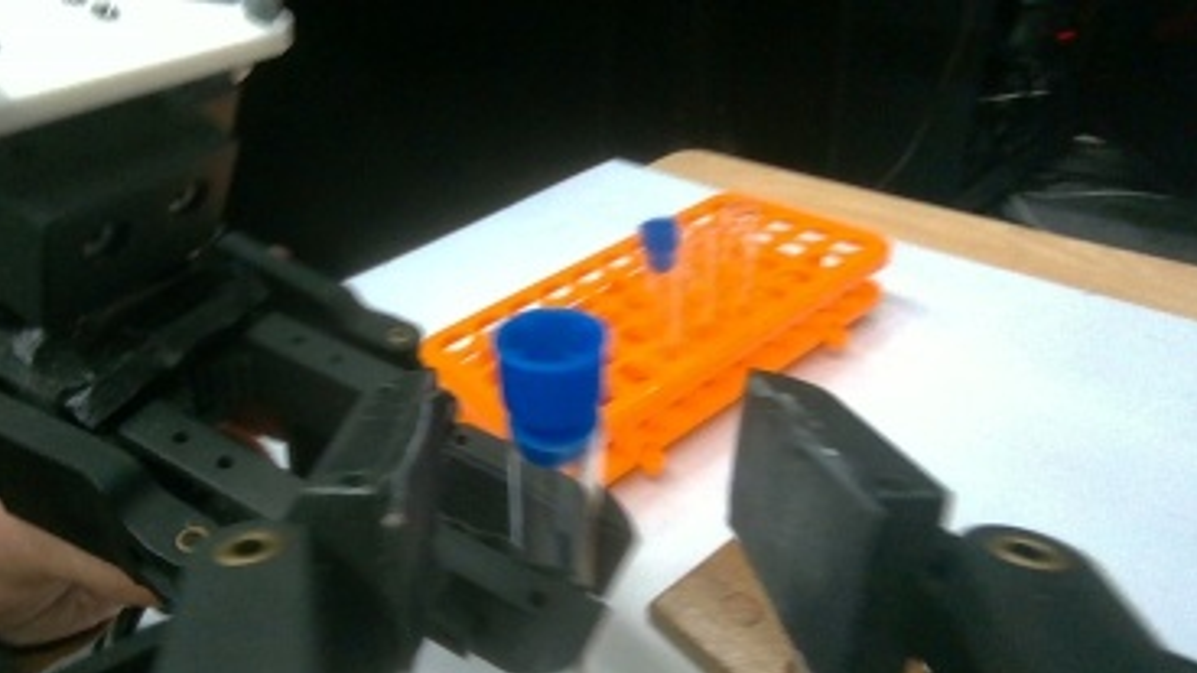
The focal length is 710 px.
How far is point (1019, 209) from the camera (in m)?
1.637
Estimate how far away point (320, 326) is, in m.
0.154
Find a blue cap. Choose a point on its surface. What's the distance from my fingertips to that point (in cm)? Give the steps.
Where the fingertips would meet: pixel (575, 443), depth ≈ 11.2 cm
Blue cap: pixel (551, 339), depth ≈ 10.7 cm
Ahead = object depth - fingertip depth = 10.7 - 11.2 = -0.5 cm
Right of the fingertips ≈ -0.4 cm
Down from the fingertips ≈ -1.6 cm
Total distance = sqrt(ahead^2 + right^2 + down^2) = sqrt((-0.5)^2 + (-0.4)^2 + (-1.6)^2) = 1.7 cm
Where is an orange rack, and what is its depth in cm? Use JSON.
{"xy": [772, 284], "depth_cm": 36.8}
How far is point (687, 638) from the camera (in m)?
0.178
